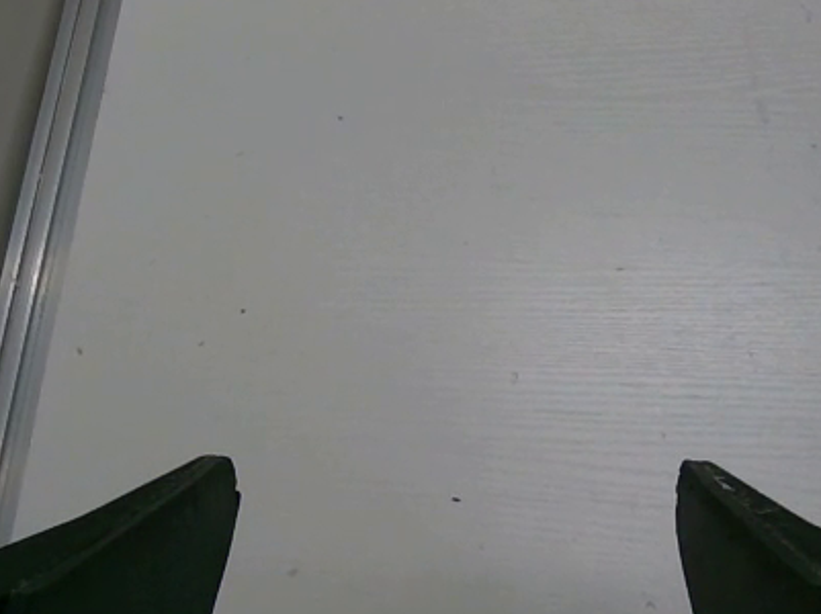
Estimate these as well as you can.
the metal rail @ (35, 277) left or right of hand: left
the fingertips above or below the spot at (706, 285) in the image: below
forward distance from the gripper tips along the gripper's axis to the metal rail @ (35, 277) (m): 0.265
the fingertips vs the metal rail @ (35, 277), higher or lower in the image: lower
